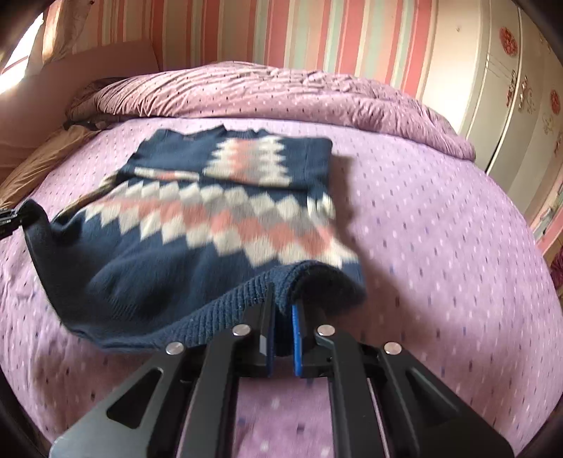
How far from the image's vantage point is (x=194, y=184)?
1.187ft

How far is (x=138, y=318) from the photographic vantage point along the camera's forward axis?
0.568 ft

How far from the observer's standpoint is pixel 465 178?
0.523 meters

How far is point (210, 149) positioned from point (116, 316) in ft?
1.213

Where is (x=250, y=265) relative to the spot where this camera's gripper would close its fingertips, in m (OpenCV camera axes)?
(-0.037, 0.001, 0.113)

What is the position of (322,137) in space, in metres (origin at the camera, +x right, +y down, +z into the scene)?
(0.092, -0.214, 0.455)

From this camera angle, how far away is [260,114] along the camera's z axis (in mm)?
660

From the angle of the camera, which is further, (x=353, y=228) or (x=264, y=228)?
(x=353, y=228)

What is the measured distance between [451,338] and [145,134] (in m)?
0.904

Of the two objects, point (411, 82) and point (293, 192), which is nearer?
point (293, 192)

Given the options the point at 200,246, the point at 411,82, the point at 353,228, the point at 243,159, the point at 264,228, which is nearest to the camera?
the point at 200,246

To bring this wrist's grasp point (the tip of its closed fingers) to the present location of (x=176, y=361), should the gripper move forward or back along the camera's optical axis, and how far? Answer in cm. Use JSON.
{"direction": "back", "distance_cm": 7.3}

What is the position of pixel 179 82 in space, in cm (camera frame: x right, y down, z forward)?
(-40.3, -58.8, 63.7)

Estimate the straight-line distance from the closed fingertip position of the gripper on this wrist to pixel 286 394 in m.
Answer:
0.111

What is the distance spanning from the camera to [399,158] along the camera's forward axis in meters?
0.541

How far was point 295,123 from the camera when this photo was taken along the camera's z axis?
0.656 meters

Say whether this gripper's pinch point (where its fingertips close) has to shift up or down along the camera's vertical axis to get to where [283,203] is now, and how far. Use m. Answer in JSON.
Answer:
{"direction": "up", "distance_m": 0.081}

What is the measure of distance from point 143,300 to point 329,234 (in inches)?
9.48

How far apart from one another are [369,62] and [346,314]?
67.11 inches

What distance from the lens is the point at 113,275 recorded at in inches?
7.42

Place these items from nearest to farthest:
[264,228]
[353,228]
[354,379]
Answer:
[354,379], [264,228], [353,228]

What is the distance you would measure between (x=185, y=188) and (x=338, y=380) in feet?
1.229

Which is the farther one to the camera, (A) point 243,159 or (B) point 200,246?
(A) point 243,159

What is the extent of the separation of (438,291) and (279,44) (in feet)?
5.607

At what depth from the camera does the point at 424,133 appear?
64.9 centimetres

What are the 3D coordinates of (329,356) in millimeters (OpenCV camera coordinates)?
(17, 44, 67)

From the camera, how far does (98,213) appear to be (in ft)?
0.881
